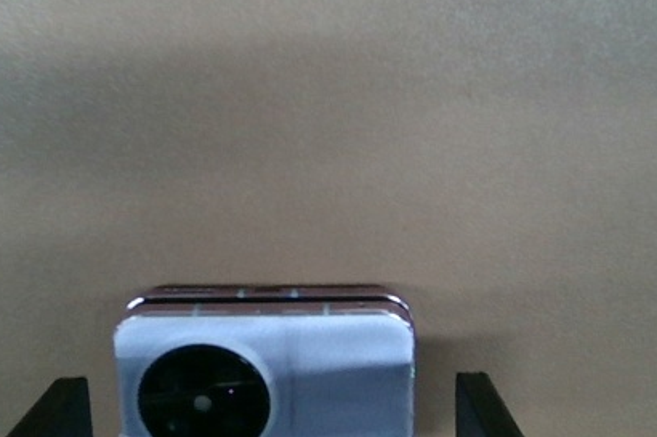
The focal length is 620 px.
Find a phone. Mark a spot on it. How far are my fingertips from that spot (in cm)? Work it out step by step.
Where the fingertips would meet: at (273, 385), depth ≈ 16.4 cm
Phone: at (266, 412), depth ≈ 14.9 cm
Forward = object depth − fingertip depth = 14.9 − 16.4 = -1.5 cm
Right of the fingertips ≈ -0.1 cm
Down from the fingertips ≈ 0.1 cm
Distance = √(forward² + right² + down²) = √((-1.5)² + (-0.1)² + 0.1²) = 1.5 cm
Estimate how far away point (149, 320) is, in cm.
14.6
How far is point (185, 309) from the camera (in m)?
0.15
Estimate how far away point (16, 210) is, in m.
0.16
